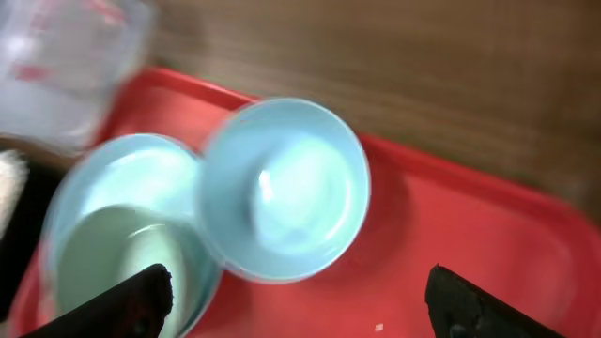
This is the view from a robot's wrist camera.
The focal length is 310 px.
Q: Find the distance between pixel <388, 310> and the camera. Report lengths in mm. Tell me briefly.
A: Along the camera's viewing axis, pixel <388, 310> is 207 mm out.
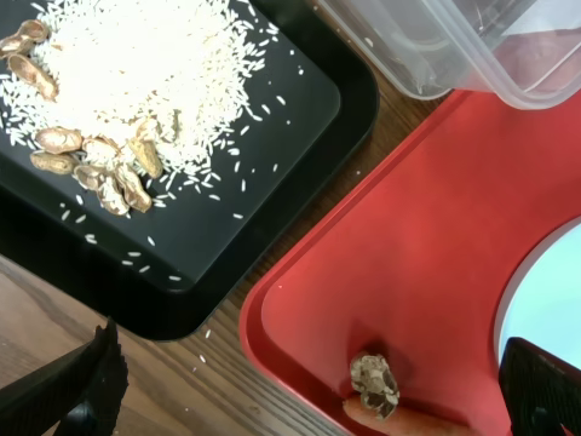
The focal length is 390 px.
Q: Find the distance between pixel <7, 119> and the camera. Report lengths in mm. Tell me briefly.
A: Along the camera's viewing axis, pixel <7, 119> is 214 mm out.
